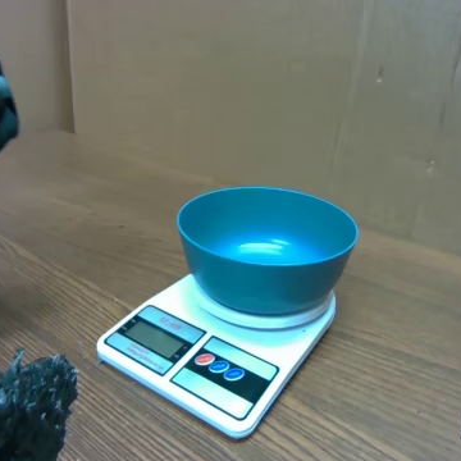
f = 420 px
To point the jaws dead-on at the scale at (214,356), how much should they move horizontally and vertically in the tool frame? 5.3 cm left, then 16.3 cm down
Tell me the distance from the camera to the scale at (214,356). about 33.7 cm
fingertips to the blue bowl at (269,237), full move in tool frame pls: 1.2 cm left, then 13.1 cm down, then 34.8 cm forward
